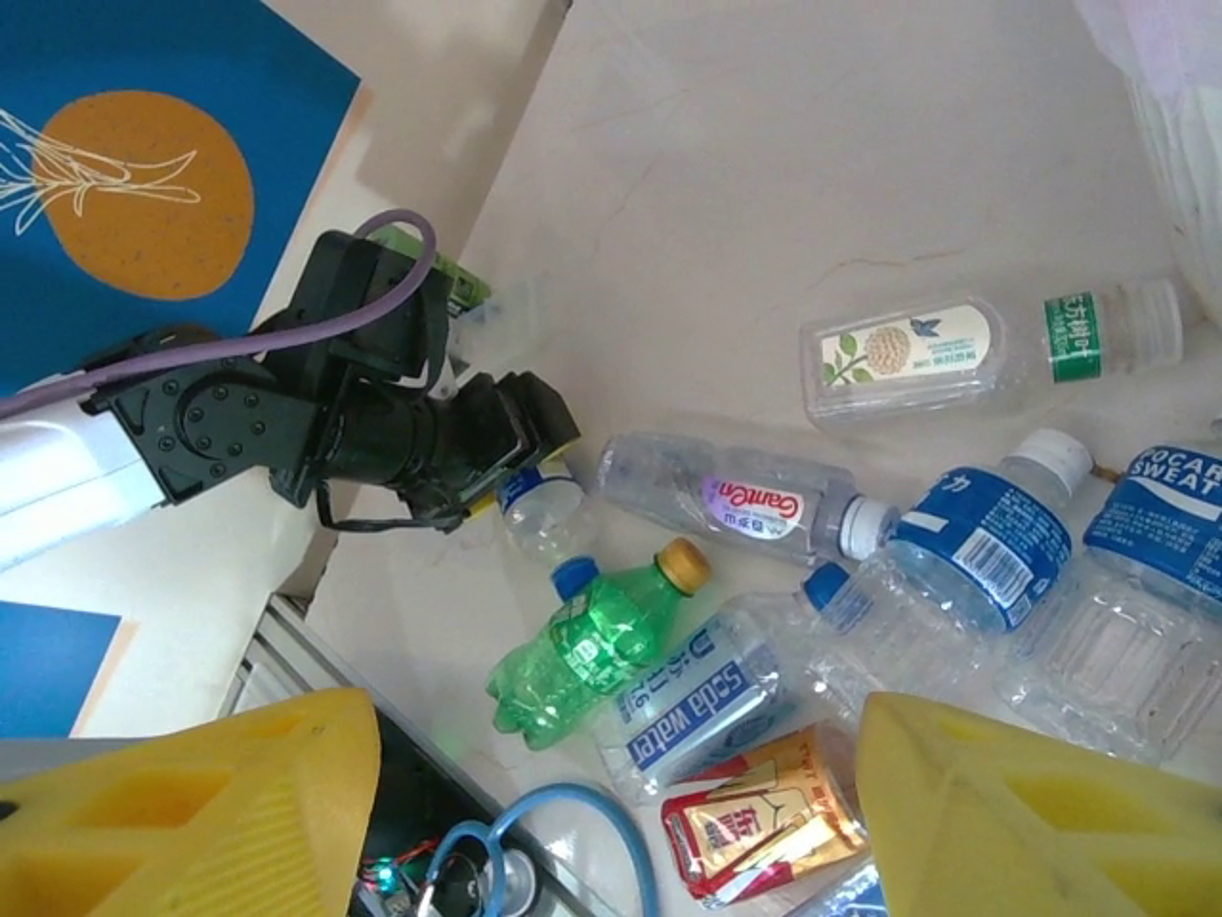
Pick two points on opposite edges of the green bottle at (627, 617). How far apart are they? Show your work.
Actual size: about 16.4 cm
Edges: (495, 726), (704, 556)
Apparent size = sqrt((704 - 495)^2 + (726 - 556)^2) = 269 px
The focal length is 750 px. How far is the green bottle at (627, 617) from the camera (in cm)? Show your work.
Depth = focal length * actual size / apparent size = 750 * 16.4 / 269 = 45.7 cm
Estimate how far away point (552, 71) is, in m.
0.733
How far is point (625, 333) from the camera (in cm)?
56.1
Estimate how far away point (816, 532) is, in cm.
37.0
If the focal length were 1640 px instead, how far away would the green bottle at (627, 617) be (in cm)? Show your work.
Depth = focal length * actual size / apparent size = 1640 * 16.4 / 269 = 100.0 cm
